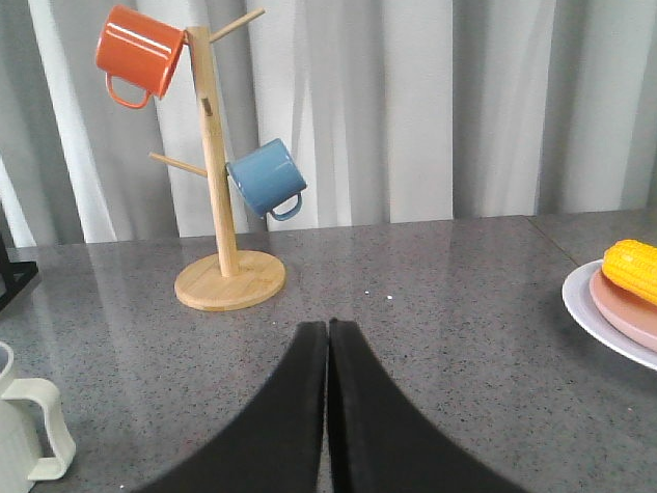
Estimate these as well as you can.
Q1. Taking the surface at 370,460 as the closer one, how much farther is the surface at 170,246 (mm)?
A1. 667 mm

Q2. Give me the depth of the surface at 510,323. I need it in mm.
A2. 523 mm

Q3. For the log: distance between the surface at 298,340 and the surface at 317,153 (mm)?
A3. 630 mm

